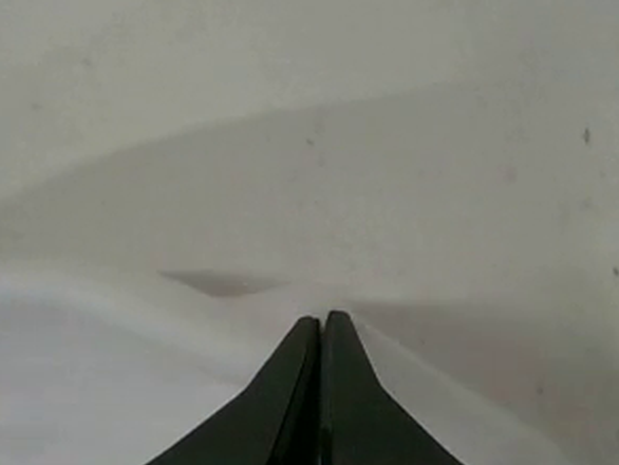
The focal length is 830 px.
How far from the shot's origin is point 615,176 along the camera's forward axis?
0.762ft

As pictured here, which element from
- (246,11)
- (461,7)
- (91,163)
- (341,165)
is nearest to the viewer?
(461,7)

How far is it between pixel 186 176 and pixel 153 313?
6.0cm

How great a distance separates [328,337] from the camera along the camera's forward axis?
13.4cm

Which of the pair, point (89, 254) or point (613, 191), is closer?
point (613, 191)

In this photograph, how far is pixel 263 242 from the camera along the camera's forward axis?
31.6 centimetres

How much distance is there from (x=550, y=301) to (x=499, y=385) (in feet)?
0.105

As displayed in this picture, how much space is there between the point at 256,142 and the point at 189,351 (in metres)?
0.089

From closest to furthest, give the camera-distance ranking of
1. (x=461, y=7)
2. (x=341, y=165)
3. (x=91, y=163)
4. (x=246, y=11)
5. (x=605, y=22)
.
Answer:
1. (x=605, y=22)
2. (x=461, y=7)
3. (x=341, y=165)
4. (x=246, y=11)
5. (x=91, y=163)

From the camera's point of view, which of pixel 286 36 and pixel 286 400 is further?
pixel 286 36

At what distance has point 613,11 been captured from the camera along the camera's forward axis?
231 millimetres

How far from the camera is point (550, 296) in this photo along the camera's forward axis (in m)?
0.246

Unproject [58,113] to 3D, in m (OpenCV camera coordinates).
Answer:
(-0.117, -0.056, 0.392)

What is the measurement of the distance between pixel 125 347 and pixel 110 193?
6.8 centimetres

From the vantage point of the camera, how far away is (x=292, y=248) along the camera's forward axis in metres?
0.307

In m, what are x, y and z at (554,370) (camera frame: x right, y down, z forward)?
(0.073, 0.041, 0.245)

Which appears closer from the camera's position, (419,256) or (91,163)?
(419,256)

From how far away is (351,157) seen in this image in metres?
0.289

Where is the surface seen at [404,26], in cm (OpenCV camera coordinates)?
(3.2, -6.8, 27.4)

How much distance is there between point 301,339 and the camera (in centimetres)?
13.1

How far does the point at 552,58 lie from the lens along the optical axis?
0.797ft

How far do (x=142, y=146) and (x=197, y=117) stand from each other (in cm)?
3.5

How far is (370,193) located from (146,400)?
5.53 inches
